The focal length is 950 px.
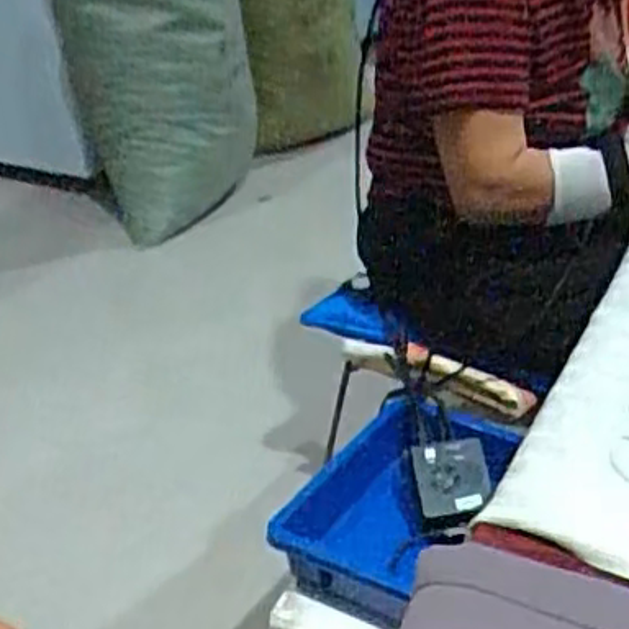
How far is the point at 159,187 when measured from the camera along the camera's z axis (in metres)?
2.125

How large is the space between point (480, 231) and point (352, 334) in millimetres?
235

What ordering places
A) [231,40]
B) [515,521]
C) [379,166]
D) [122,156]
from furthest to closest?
[122,156] → [231,40] → [379,166] → [515,521]

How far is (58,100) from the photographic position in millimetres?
2169

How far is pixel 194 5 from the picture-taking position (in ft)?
6.025

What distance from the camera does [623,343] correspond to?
0.628 meters

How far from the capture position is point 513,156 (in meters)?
0.880

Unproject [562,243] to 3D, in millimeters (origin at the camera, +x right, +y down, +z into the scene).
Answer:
(254, -73, 952)

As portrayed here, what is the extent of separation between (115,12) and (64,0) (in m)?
0.133

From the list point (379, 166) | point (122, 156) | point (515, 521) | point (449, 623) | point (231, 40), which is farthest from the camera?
point (122, 156)

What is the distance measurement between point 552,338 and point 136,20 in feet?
4.150

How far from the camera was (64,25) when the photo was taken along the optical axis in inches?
80.34

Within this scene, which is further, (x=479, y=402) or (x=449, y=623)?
(x=479, y=402)

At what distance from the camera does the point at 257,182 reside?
2.254m

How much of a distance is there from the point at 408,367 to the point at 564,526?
1.899 feet

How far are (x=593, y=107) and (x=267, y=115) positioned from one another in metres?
1.806

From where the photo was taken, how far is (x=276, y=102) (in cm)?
266.4

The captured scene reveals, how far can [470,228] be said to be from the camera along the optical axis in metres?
0.994

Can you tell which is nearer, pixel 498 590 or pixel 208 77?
pixel 498 590

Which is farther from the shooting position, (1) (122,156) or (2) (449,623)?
(1) (122,156)

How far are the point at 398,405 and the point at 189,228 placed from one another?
1132 mm

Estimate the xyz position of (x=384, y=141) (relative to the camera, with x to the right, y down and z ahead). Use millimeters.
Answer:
(74, -183, 1001)

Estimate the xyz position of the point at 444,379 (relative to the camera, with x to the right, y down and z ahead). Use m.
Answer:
(0.144, 0.071, 1.034)
